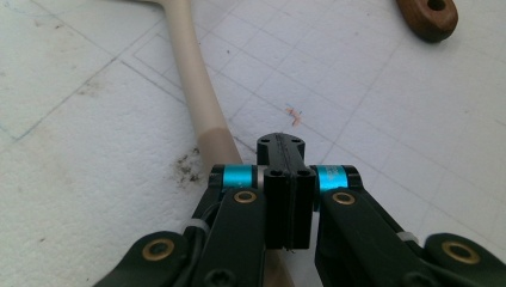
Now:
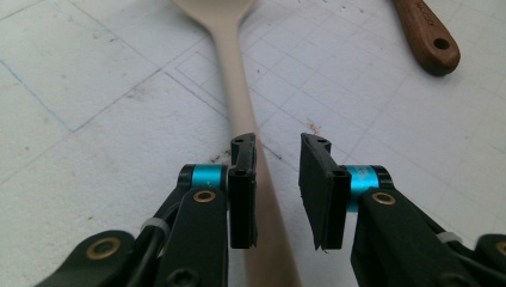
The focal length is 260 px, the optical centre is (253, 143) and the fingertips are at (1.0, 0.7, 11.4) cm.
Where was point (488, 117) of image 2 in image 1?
[490, 87]
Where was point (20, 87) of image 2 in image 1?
out of view
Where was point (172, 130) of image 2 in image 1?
[132, 129]
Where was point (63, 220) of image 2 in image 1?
[11, 245]
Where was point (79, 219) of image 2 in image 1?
[29, 242]
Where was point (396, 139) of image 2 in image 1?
[387, 120]
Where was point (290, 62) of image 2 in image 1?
[264, 39]
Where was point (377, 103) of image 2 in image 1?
[365, 79]
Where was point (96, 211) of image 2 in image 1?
[48, 230]
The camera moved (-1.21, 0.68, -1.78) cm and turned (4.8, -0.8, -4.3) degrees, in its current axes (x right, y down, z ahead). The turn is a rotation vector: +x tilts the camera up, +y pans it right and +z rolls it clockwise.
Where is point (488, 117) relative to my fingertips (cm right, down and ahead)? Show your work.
Same point in image 1: (490, 87)
Lens distortion: small
With the camera's turn undone = (490, 87) rotated by (-4.8, 0.8, 4.3) degrees = (497, 127)
Shift in y = 127 − 117 = 10 px
Pixels from centre = 127 − 143 = -16 px
Depth = (focal length × move down − pixels from centre × move ahead) / shift = (260 × 0.68 − (-16) × (-1.78)) / 10 = (176.8 − 28.48) / 10 = 148.32 / 10 = 14.8 cm
Right of the camera ≈ 13.6 cm
Down from the camera ≈ -1.5 cm
From the fingertips = (right, down, depth) − fingertips = (13.6, -1.5, 14.8) − (1.0, 0.7, 11.4) = (12.6, -2.2, 3.4) cm
Is that point where the fingertips would close? no
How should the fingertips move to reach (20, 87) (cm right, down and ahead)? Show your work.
Same point in image 1: out of view, so can't triangulate
Depth ≈ 16.0 cm
Right of the camera ≈ -14.5 cm
Down from the camera ≈ -3.5 cm
From the fingertips = (right, down, depth) − fingertips = (-14.5, -3.5, 16.0) − (1.0, 0.7, 11.4) = (-15.5, -4.2, 4.6) cm
Is that point where the fingertips would close? no
